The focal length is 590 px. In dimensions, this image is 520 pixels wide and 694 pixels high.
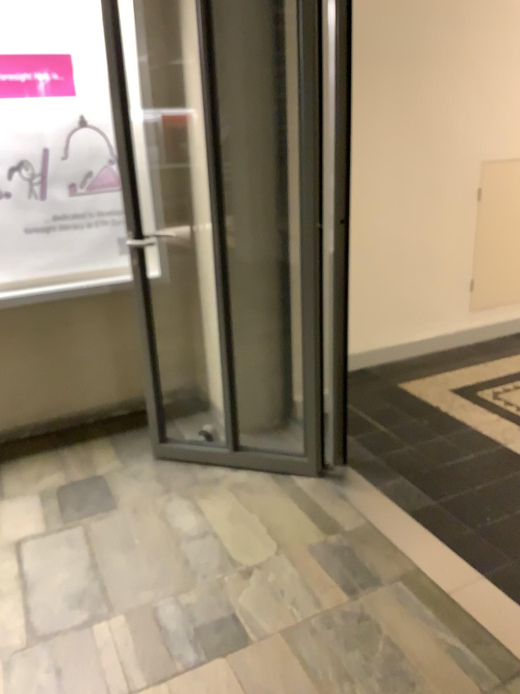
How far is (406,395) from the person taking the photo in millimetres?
3354

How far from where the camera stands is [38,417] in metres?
3.10

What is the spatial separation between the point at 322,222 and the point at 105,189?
4.05 feet

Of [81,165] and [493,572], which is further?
[81,165]

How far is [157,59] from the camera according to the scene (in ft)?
9.12

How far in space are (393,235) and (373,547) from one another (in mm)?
2095

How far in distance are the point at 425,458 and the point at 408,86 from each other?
2120 millimetres

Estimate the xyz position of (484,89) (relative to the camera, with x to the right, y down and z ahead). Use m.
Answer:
(1.40, -1.54, 3.63)

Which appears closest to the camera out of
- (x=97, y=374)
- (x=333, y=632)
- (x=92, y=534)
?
(x=333, y=632)

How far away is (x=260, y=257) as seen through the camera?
8.79 ft

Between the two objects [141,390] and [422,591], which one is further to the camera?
[141,390]

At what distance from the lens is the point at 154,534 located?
7.46ft

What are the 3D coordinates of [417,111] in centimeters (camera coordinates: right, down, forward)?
(93, -134, 345)

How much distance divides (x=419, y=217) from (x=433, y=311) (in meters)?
0.67

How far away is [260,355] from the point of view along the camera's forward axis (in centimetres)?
282

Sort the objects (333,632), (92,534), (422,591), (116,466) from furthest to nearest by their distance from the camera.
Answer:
(116,466), (92,534), (422,591), (333,632)

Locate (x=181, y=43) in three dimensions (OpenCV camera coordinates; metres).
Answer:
(-0.36, -1.36, 2.70)

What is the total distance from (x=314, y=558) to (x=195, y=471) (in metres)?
0.79

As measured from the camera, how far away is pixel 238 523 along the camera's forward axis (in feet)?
7.59

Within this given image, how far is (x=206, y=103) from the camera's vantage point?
258 cm

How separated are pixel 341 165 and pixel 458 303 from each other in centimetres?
216

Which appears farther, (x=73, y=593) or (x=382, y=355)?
(x=382, y=355)

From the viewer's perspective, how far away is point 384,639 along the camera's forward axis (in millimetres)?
1752
